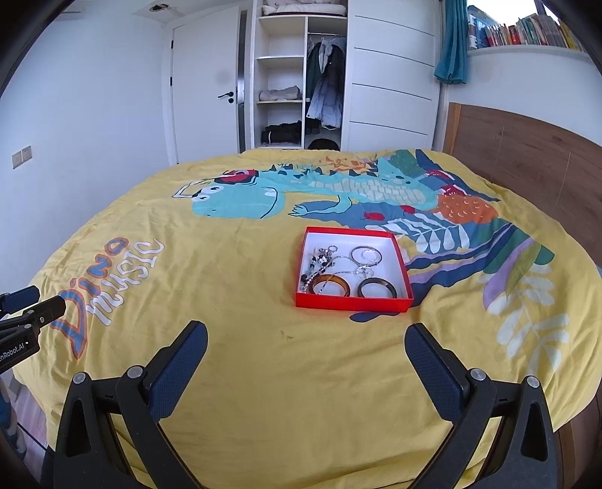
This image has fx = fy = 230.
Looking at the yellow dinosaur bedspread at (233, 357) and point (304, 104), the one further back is point (304, 104).
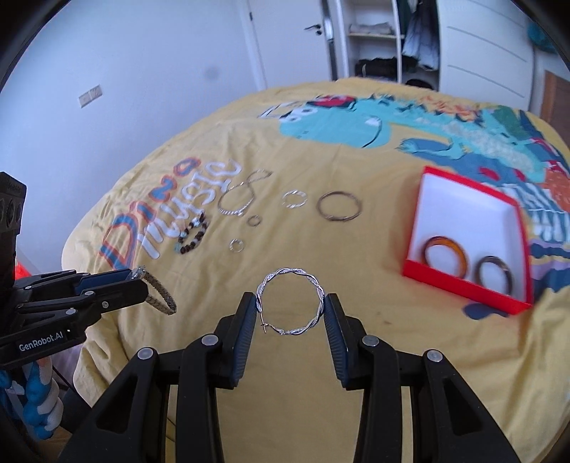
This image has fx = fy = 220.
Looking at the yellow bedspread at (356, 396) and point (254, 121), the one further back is point (254, 121).
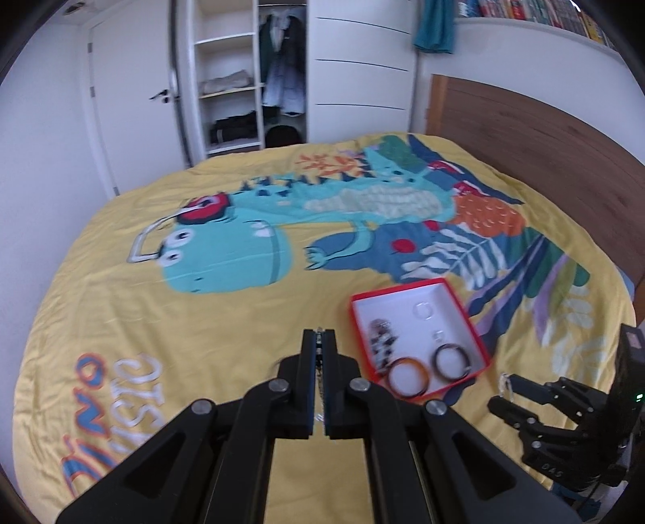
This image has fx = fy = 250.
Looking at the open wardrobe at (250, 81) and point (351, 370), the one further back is the open wardrobe at (250, 81).
